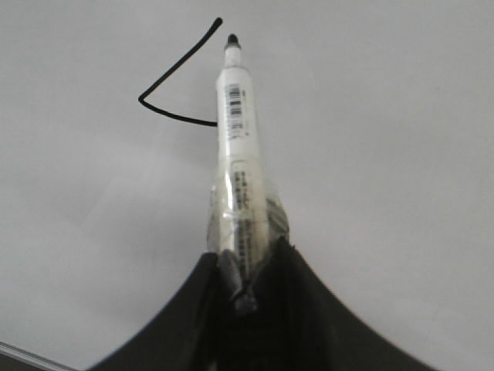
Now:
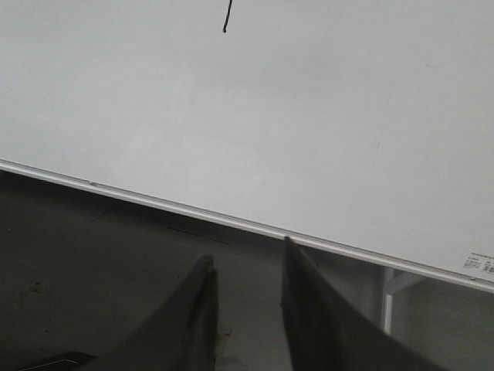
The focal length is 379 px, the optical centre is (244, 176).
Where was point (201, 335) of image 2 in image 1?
on the gripper
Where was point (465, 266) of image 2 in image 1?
out of view
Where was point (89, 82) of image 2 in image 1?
out of view
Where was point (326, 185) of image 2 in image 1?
out of view
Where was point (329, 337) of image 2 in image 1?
on the gripper
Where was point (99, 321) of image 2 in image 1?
out of view
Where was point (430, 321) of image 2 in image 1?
out of view
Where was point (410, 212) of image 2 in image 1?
out of view
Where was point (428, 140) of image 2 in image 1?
out of view
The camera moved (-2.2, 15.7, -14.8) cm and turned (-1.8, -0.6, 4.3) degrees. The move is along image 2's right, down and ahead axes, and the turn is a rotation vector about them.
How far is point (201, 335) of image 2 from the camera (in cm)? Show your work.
In image 1: it moves with the camera, so can't triangulate
Depth by eye: about 8.3 cm
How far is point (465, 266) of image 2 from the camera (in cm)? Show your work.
In image 1: out of view, so can't triangulate
Depth by eye: about 47.8 cm
